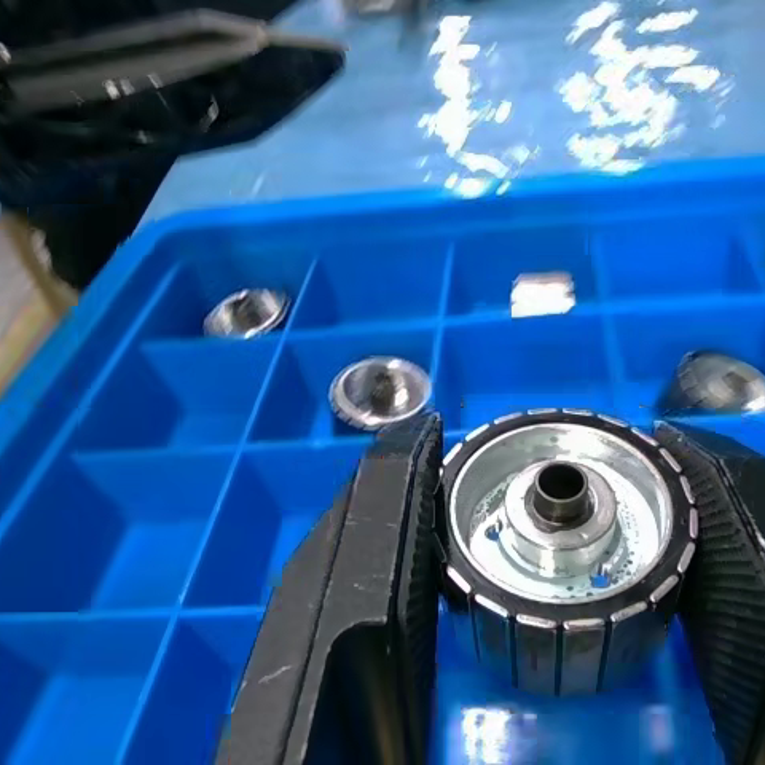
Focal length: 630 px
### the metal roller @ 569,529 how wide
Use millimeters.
Side to side, the width of the metal roller @ 569,529 is about 31 millimeters.

